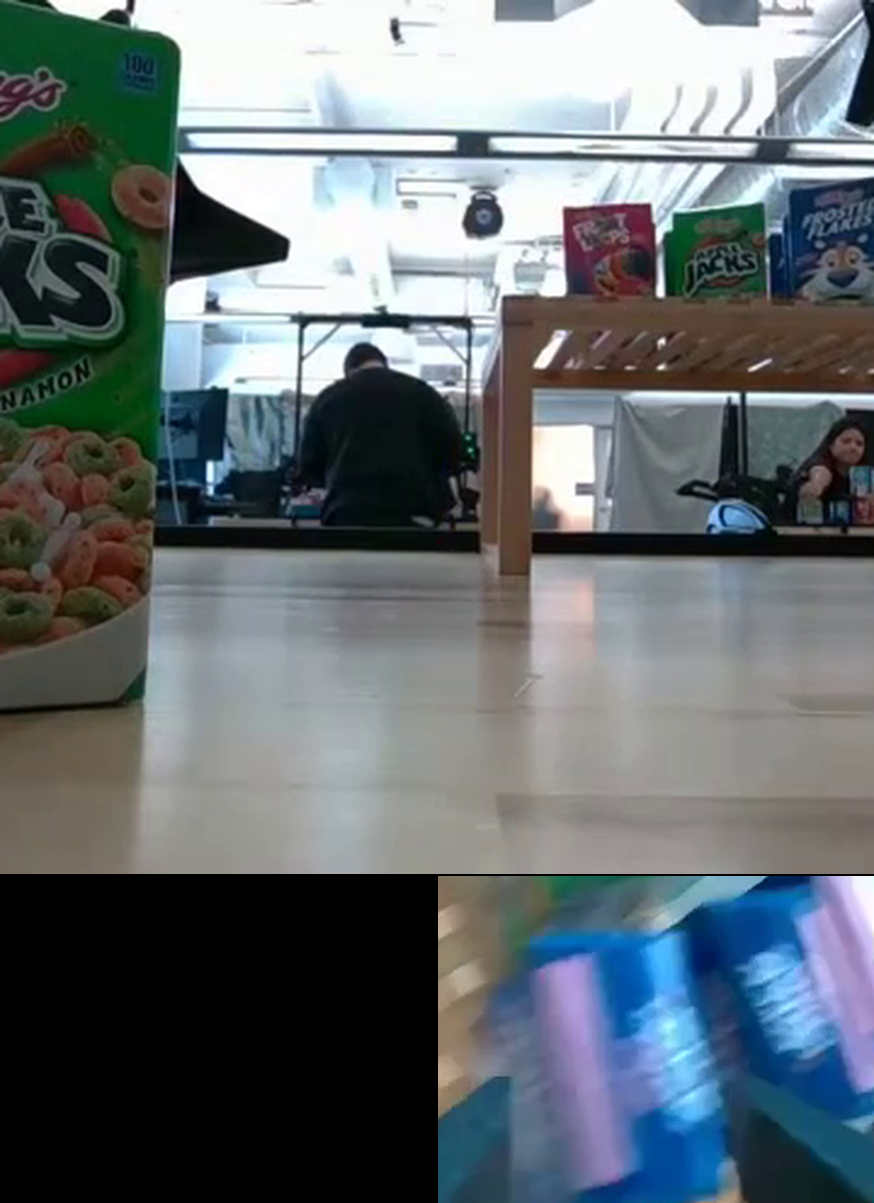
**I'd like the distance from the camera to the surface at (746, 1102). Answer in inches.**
3.9 inches

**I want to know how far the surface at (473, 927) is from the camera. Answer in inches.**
10.8 inches

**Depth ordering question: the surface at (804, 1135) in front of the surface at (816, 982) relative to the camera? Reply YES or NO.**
YES

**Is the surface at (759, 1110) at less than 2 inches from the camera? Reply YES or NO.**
NO

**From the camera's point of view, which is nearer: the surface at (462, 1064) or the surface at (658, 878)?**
the surface at (658, 878)

